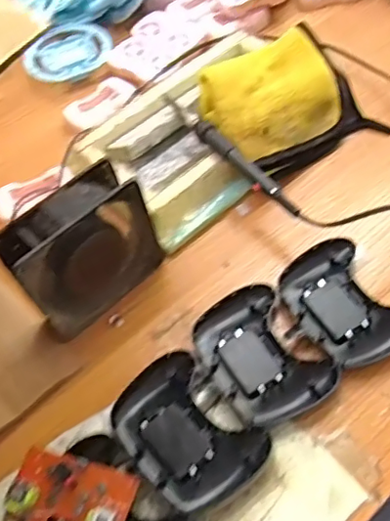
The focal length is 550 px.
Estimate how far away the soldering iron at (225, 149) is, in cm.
53.6
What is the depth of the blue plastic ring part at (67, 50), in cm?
67.9
